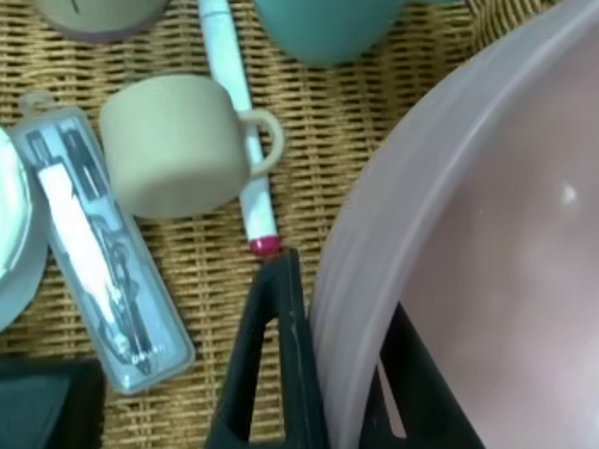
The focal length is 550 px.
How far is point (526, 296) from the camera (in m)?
0.140
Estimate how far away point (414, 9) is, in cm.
28.5
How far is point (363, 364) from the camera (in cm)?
7.5
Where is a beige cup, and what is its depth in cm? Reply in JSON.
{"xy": [182, 170], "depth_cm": 21.0}
